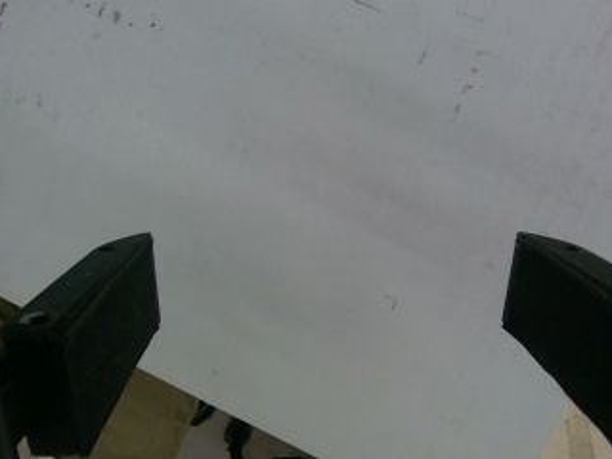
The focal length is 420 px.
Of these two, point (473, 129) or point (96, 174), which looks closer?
point (473, 129)

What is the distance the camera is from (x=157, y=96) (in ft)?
0.757

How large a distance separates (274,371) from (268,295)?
4.4 cm

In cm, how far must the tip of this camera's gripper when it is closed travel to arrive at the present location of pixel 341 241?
11.4

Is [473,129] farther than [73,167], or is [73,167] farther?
[73,167]

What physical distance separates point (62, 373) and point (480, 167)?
20.7 centimetres

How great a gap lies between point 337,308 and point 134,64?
0.586 ft

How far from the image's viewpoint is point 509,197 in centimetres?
21.5

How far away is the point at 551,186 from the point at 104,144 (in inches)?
9.59

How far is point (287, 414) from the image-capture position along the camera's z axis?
0.776ft

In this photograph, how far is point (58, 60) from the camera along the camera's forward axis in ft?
0.773

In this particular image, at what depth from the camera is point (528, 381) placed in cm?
22.1

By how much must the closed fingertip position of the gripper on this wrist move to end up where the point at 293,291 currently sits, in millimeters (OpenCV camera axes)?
(-12, 26, 118)

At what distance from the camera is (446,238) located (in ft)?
0.721

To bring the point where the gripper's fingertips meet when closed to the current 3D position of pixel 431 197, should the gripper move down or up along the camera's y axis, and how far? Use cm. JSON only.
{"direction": "up", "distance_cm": 2.5}

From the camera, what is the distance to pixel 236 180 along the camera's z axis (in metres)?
0.229

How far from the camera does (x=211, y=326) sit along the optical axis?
237mm

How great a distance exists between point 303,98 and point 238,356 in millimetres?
149

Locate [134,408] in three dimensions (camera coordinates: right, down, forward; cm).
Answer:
(-16.0, 16.7, 38.0)

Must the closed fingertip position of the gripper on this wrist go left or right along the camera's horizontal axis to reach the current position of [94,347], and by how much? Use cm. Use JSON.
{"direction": "left", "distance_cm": 4.0}

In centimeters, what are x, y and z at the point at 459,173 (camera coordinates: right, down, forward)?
(7.9, -2.9, 21.7)

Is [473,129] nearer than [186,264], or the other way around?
[473,129]

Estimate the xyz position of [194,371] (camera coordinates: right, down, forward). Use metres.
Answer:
(-0.066, 0.084, 0.241)

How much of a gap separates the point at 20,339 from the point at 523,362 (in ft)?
0.758

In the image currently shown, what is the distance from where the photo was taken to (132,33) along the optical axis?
23.0 cm
